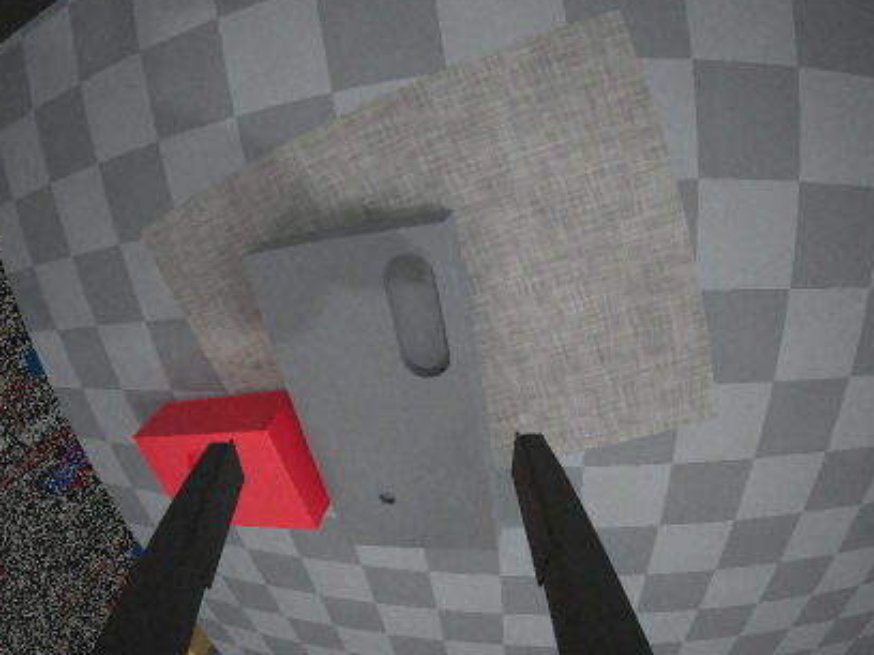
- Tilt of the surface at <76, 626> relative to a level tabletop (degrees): 90
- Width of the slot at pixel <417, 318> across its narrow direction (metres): 0.023
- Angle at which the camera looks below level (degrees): 62
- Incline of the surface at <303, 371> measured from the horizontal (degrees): 0
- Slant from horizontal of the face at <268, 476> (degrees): 0
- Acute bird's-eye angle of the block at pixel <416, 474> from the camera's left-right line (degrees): 80
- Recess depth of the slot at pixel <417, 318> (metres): 0.008
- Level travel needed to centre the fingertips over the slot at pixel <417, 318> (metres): 0.019
